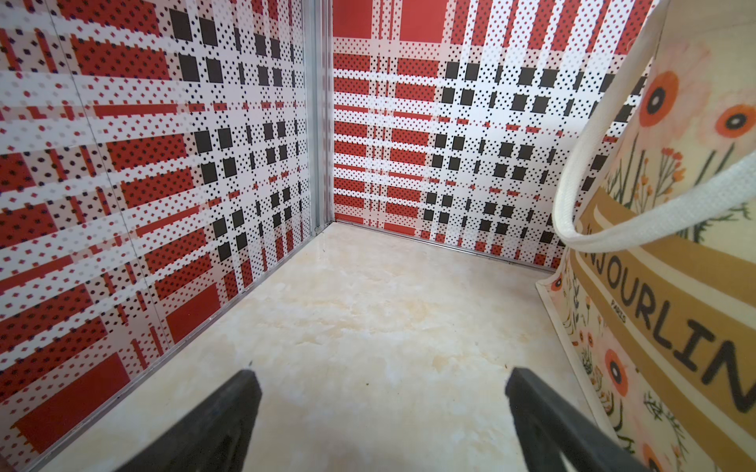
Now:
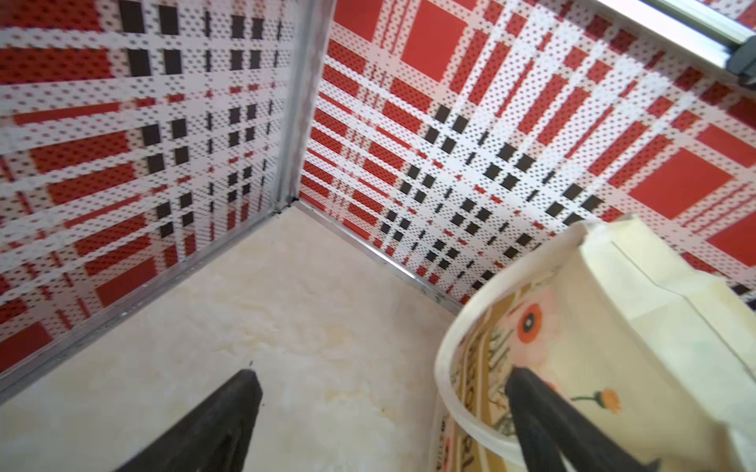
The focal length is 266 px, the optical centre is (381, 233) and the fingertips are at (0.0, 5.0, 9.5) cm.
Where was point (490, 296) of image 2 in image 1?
[580, 166]
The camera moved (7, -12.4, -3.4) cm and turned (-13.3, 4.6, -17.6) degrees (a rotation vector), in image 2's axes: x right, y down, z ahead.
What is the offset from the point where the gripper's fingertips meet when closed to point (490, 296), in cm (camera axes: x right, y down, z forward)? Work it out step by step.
Same point in image 1: (580, 166)
Lens distortion: small
With the camera's turn undone = (580, 166) rotated by (13.3, -4.6, 17.6) degrees = (579, 165)
Disparity in y = 165 - 296 = -131 px
Pixels from centre = 165 - 233 = -68 px
Depth = (focal length * move down - pixels from centre * move ahead) / disparity = (266 * (-12.4) - (-68) * (-3.4)) / (-131) = (-3298.4 - 231.2) / (-131) = -3529.6 / (-131) = 26.9 cm
Right of the camera ≈ 11.0 cm
Down from the camera ≈ 6.0 cm
Offset = (right, down, depth) - fingertips = (11.0, 6.0, 26.9) - (0.0, 5.0, 9.5) = (11.0, 1.0, 17.4) cm
Between the fingers? no
